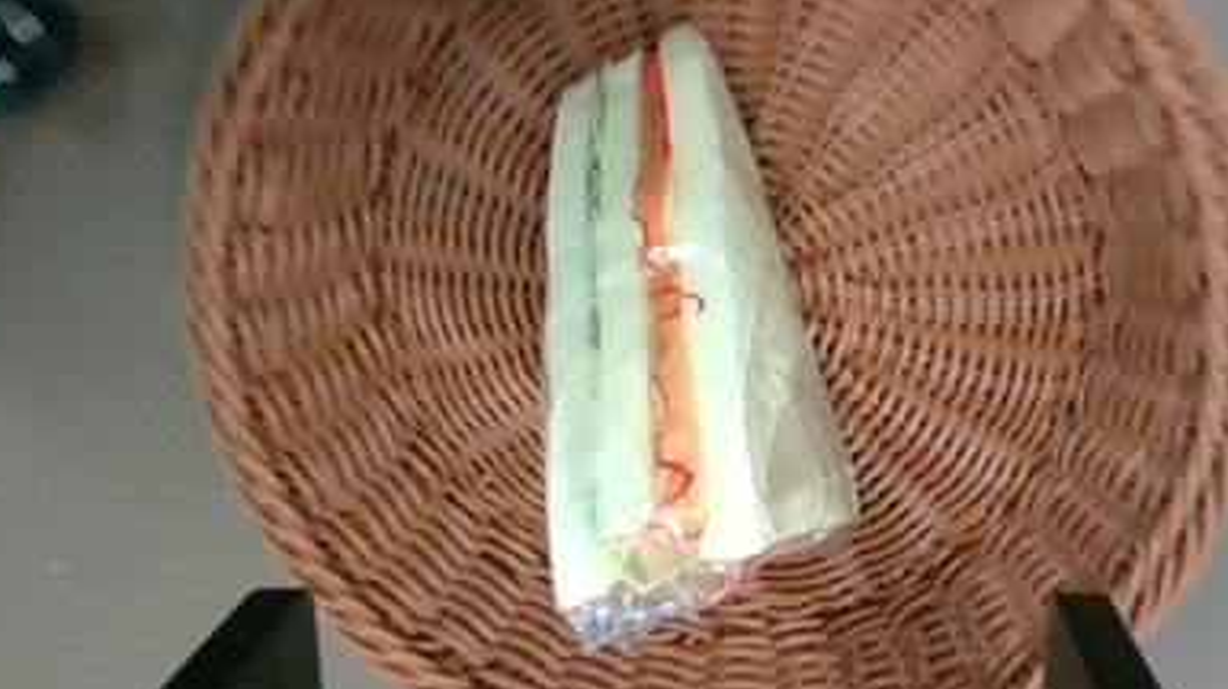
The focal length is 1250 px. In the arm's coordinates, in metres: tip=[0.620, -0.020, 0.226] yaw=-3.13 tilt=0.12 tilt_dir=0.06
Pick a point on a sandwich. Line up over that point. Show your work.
Sandwich: at (681, 357)
Going straight down, the gripper lands at: (822, 271)
Offset right in the picture ≈ -0.026 m
Offset up in the picture ≈ -0.003 m
Picture right, in the arm's axes = (cos(yaw), sin(yaw)) = (cos(-3.13), sin(-3.13)) = (-1.000, -0.012)
Picture up, in the arm's axes = (-sin(yaw), cos(yaw)) = (0.012, -1.000)
Move = offset right * picture right + offset up * picture up = -0.026 * (-1.000, -0.012) + (-0.003) * (0.012, -1.000) = (0.026, 0.003) m
Target = tip + move = (0.620, -0.020) + (0.026, 0.003) = (0.646, -0.017) m
Length of the move = sqrt(0.026^2 + 0.003^2) = 0.026 m
Already lined up (within 0.02 m)? 0.026 >= 0.02, so no
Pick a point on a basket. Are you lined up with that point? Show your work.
Basket: at (1037, 68)
Going straight down, the gripper lands at: (822, 271)
Offset right in the picture ≈ 0.061 m
Offset up in the picture ≈ 0.058 m
Picture right, in the arm's axes = (cos(yaw), sin(yaw)) = (cos(-3.13), sin(-3.13)) = (-1.000, -0.012)
Picture up, in the arm's axes = (-sin(yaw), cos(yaw)) = (0.012, -1.000)
Move = offset right * picture right + offset up * picture up = 0.061 * (-1.000, -0.012) + 0.058 * (0.012, -1.000) = (-0.060, -0.059) m
Target = tip + move = (0.620, -0.020) + (-0.060, -0.059) = (0.560, -0.079) m
Length of the move = sqrt((-0.060)^2 + (-0.059)^2) = 0.084 m
Lined up (within 0.02 m)? 0.084 >= 0.02, so no
